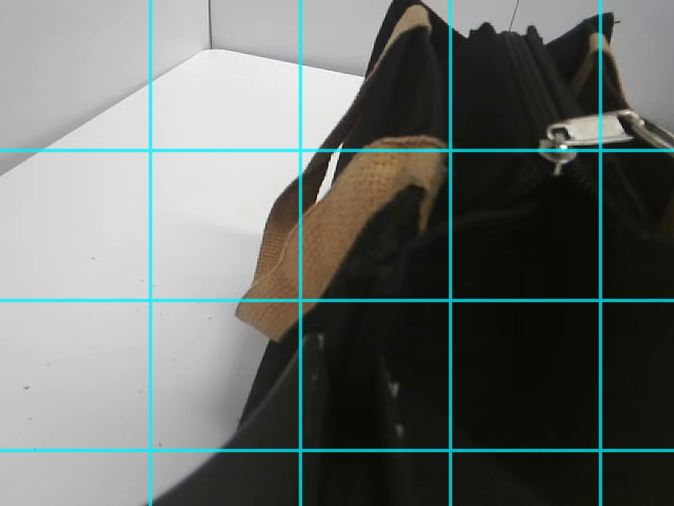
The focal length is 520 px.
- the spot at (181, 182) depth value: 14.1 inches
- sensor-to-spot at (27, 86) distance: 14.8 inches
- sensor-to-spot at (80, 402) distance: 8.4 inches
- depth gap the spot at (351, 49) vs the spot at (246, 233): 11.8 inches
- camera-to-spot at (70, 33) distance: 16.2 inches
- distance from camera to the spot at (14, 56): 14.3 inches
